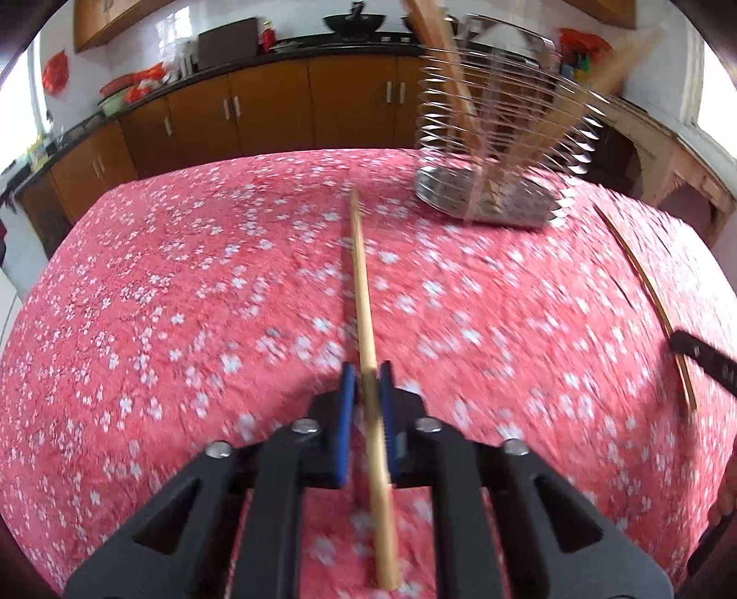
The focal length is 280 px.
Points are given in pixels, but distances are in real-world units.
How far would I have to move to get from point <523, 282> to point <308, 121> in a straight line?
128.9 centimetres
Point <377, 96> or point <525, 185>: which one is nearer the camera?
point <525, 185>
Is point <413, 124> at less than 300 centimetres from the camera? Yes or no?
yes
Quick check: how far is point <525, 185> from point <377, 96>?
110.9 centimetres
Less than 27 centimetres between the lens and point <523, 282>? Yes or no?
yes
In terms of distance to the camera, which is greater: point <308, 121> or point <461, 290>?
point <308, 121>
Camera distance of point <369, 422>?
11.0 centimetres
